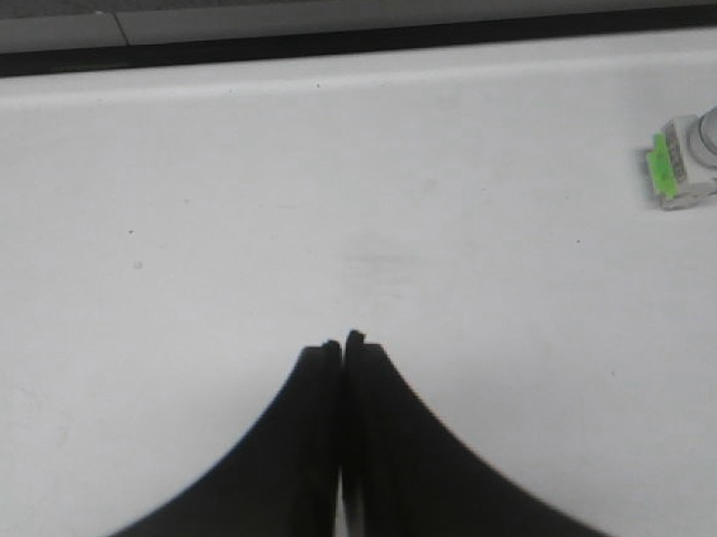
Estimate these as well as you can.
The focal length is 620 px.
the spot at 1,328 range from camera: 30.9 cm
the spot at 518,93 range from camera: 36.6 cm
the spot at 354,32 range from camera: 36.6 cm
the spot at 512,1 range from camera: 34.7 cm
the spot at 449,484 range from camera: 7.2 cm
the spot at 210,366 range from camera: 31.2 cm
